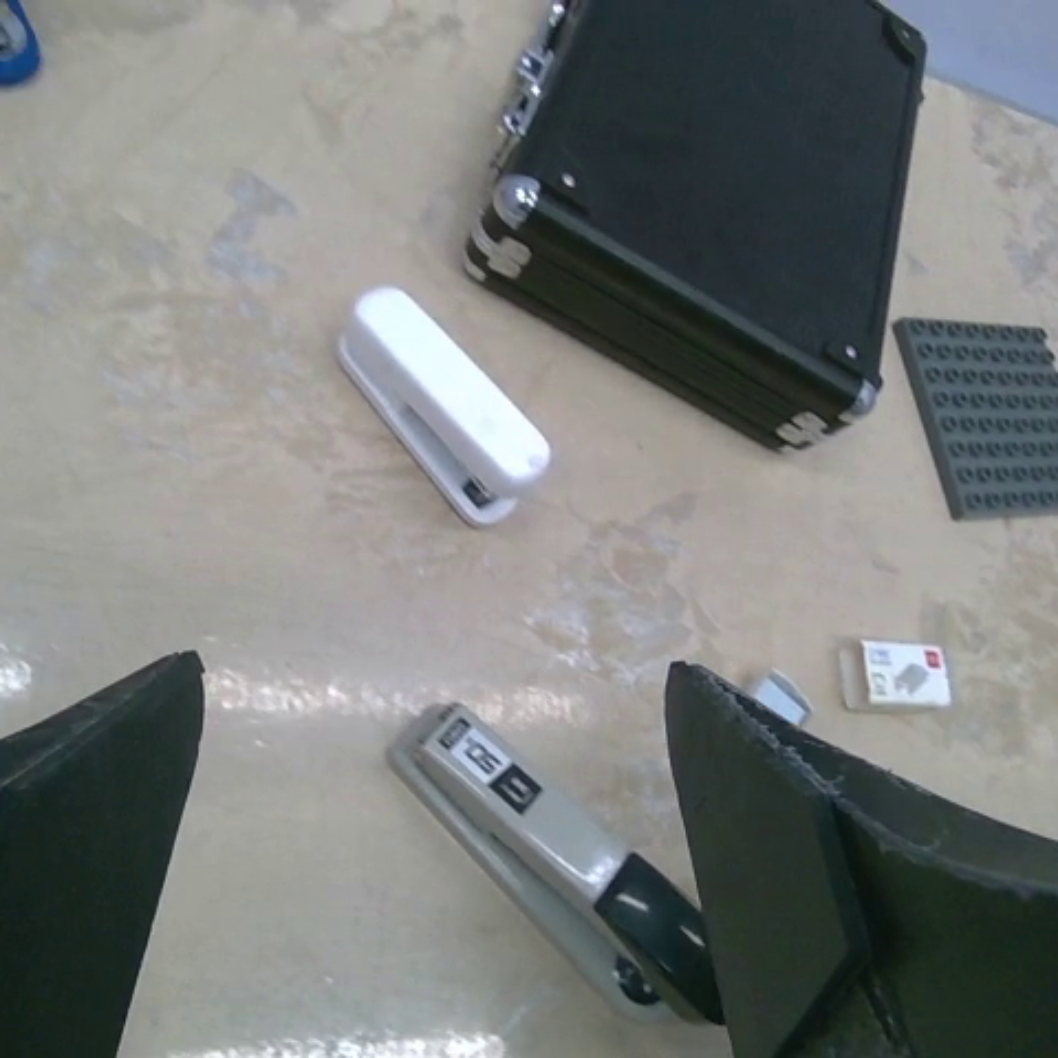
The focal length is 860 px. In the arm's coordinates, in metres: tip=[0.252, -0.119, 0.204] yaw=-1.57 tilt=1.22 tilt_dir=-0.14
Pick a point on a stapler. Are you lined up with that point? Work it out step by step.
Stapler: pixel (596, 898)
Where the gripper would land if lowered straight down: (273, 772)
Error right in the picture ≈ 0.106 m
Error up in the picture ≈ -0.043 m
Picture right, in the arm's axes = (cos(yaw), sin(yaw)) = (cos(-1.57), sin(-1.57)) = (0.001, -1.000)
Picture up, in the arm's axes = (-sin(yaw), cos(yaw)) = (1.000, 0.001)
Move = error right × picture right + error up × picture up = 0.106 × (0.001, -1.000) + (-0.043) × (1.000, 0.001) = (-0.043, -0.106) m
Target = tip + move = (0.252, -0.119) + (-0.043, -0.106) = (0.209, -0.225) m
Distance to move = √((-0.043)² + (-0.106)²) = 0.114 m
Lined up (within 0.02 m)? 0.114 ≥ 0.02, so no
